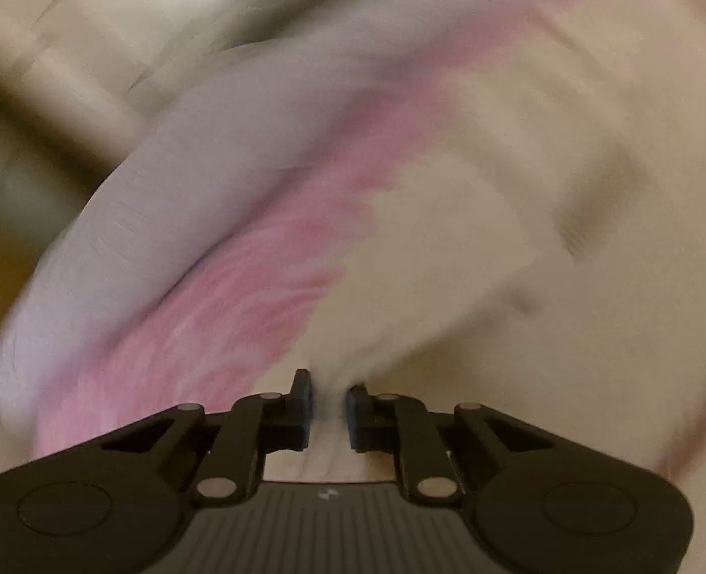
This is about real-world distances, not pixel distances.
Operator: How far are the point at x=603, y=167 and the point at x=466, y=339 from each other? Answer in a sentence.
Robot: It's about 137 mm.
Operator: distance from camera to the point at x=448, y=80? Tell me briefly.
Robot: 323 mm or so.
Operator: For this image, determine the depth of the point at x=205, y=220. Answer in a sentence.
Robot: The point at x=205, y=220 sits about 396 mm away.
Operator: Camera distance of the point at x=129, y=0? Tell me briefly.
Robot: About 1036 mm.
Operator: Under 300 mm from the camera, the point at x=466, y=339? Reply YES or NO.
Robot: YES
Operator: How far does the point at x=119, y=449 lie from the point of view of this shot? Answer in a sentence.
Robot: It's roughly 71 mm from the lens.
